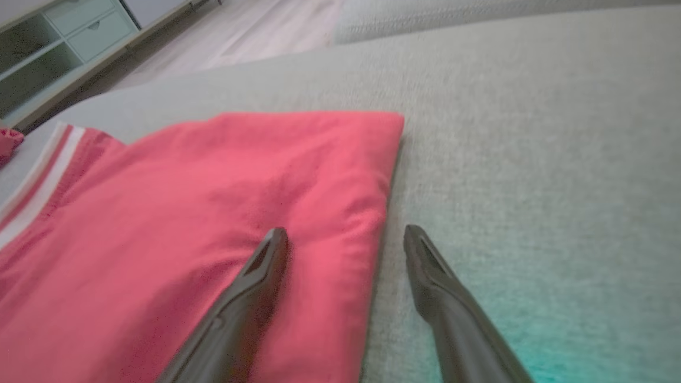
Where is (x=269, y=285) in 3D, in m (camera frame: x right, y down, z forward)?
(-0.022, 0.028, 0.086)

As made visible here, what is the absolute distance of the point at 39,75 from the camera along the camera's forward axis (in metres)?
1.563

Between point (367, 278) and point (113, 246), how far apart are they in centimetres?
10.9

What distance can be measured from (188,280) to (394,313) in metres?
0.072

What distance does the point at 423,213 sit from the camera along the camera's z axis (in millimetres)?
116

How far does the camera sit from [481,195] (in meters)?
0.115

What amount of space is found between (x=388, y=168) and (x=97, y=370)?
0.126 m

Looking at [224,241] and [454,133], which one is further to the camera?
[454,133]

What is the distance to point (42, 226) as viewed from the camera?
14.7 centimetres

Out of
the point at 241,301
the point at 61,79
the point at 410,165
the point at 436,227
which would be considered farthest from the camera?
the point at 61,79

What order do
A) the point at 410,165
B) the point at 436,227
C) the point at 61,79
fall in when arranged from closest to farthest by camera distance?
the point at 436,227 → the point at 410,165 → the point at 61,79

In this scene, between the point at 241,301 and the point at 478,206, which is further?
the point at 478,206

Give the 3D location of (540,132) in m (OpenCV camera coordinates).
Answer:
(0.089, -0.026, 0.129)

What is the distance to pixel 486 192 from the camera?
11.5cm

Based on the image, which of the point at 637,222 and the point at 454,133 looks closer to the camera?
the point at 637,222

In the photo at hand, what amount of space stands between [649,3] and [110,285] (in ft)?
1.738

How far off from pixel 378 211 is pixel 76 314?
0.394 ft

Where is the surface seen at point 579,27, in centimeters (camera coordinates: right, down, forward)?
(16.1, -11.1, 19.6)

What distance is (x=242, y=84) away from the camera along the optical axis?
0.277 metres

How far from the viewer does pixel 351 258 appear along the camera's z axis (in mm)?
95

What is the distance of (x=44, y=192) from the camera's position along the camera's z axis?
0.160 meters

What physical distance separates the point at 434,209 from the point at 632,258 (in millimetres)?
63

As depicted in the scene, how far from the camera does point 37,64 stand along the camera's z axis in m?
1.545
